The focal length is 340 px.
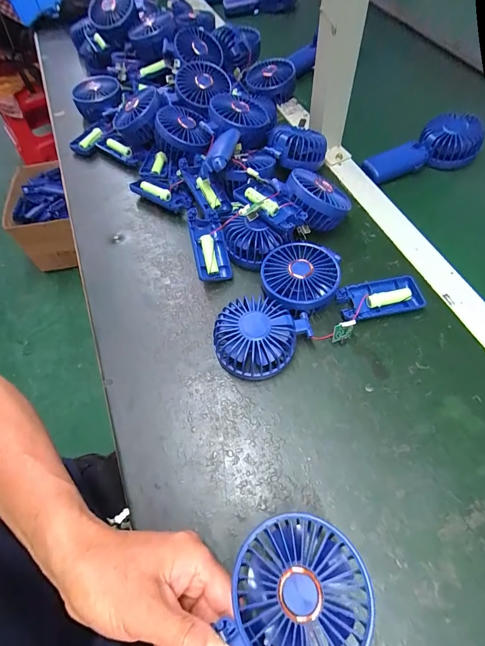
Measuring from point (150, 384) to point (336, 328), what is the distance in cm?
21.1

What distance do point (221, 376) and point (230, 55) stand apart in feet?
2.059

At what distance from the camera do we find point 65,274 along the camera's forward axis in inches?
52.38

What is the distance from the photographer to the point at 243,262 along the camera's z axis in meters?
0.425

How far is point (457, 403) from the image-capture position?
34.4 centimetres

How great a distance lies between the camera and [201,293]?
1.394ft

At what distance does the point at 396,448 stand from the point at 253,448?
0.136 metres

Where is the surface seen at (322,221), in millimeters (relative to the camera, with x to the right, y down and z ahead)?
(101, -127, 430)

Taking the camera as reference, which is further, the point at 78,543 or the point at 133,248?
the point at 133,248

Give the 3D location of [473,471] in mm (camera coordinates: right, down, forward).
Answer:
(209, 135, 312)

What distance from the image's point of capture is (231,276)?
1.396ft

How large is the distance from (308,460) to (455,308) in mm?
249

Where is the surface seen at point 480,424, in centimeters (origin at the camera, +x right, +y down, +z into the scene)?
(22.9, 9.8, 33.3)

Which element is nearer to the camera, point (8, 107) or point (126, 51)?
point (126, 51)

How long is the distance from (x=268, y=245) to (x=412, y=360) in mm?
210

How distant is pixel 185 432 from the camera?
339 millimetres

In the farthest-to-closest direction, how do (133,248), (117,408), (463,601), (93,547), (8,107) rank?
(8,107) → (133,248) → (117,408) → (463,601) → (93,547)

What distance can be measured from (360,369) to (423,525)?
0.478 feet

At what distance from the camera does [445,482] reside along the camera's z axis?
0.308 metres

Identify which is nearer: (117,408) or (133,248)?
(117,408)

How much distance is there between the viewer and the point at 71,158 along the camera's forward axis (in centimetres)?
56.4

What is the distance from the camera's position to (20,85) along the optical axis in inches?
51.22

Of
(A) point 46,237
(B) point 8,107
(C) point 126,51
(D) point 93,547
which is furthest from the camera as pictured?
(B) point 8,107
